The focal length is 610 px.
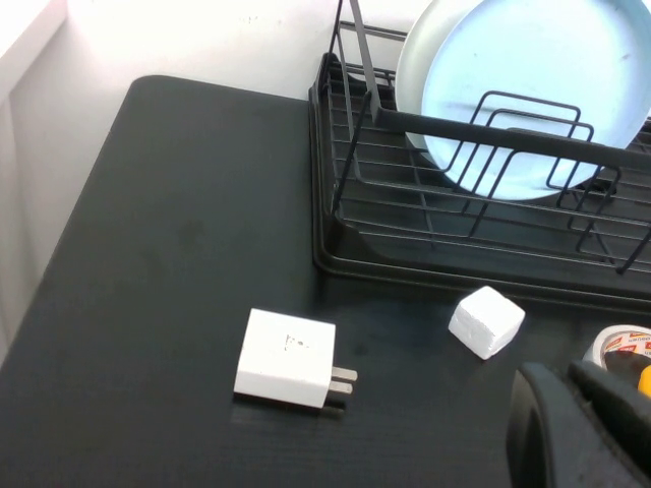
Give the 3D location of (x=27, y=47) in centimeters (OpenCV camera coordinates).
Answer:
(-26.4, -18.5, 55.7)

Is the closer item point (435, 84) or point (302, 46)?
point (435, 84)

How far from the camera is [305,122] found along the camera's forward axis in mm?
617

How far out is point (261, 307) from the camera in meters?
0.41

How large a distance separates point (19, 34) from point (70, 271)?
0.27 meters

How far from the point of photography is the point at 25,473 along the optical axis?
0.963ft

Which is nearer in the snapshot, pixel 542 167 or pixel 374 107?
pixel 374 107

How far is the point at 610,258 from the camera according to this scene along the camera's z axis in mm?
503

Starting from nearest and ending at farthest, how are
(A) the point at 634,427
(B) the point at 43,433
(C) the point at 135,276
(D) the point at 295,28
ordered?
(A) the point at 634,427
(B) the point at 43,433
(C) the point at 135,276
(D) the point at 295,28

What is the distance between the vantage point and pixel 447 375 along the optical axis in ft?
1.30

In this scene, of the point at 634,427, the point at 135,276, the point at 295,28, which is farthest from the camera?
the point at 295,28

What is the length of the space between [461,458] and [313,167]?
0.29m

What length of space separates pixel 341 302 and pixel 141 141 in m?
0.24

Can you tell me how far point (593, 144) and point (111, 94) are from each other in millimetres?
502

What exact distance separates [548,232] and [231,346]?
0.974ft

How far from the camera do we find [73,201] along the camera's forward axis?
761 mm

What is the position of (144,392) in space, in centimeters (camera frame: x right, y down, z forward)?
(-9.8, 7.8, 34.1)

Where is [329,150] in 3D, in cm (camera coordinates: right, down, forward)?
(0.6, -8.9, 53.8)

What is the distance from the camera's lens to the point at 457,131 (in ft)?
1.24

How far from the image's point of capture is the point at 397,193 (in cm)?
52.1

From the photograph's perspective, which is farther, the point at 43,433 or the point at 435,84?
the point at 435,84

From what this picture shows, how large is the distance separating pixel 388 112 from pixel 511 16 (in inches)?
5.97

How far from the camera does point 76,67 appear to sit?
25.75 inches
